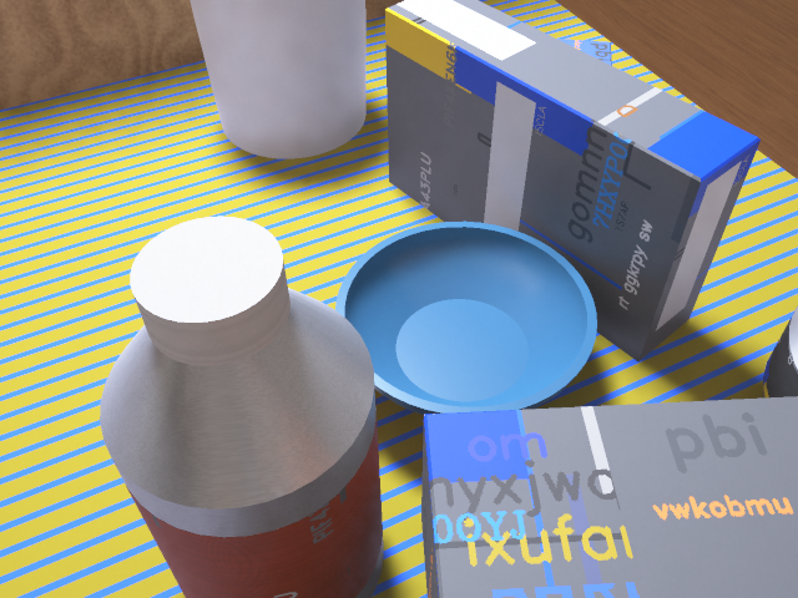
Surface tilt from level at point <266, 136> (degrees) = 87
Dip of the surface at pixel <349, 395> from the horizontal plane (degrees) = 54
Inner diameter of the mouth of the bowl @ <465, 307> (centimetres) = 8.7
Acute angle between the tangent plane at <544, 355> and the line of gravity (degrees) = 50
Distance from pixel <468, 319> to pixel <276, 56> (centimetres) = 14.9
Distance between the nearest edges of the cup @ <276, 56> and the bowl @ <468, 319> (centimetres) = 10.0
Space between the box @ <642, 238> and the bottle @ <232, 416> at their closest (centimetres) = 11.5
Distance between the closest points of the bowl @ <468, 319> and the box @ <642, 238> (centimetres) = 0.3
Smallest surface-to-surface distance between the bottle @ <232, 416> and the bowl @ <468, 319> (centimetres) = 2.1
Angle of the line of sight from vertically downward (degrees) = 43
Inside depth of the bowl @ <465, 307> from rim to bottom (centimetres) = 2.3
